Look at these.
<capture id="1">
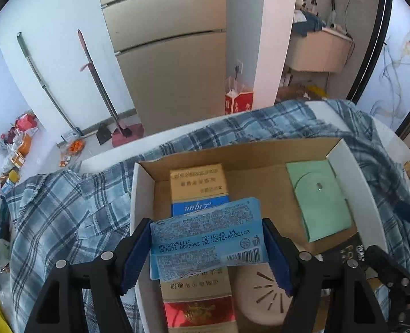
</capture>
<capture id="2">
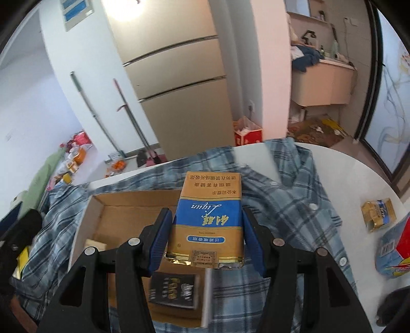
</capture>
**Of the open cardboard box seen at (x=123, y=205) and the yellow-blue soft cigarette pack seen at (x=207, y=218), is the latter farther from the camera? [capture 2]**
no

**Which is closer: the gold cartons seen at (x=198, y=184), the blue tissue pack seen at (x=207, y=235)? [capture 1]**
The blue tissue pack is nearer the lens.

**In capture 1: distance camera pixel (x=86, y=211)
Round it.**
Maybe 18 centimetres.

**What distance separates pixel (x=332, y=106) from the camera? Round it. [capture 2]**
It's roughly 138 centimetres from the lens.

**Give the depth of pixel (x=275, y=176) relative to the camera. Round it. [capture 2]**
I'd say 27 centimetres.

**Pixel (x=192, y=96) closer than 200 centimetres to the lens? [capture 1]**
yes

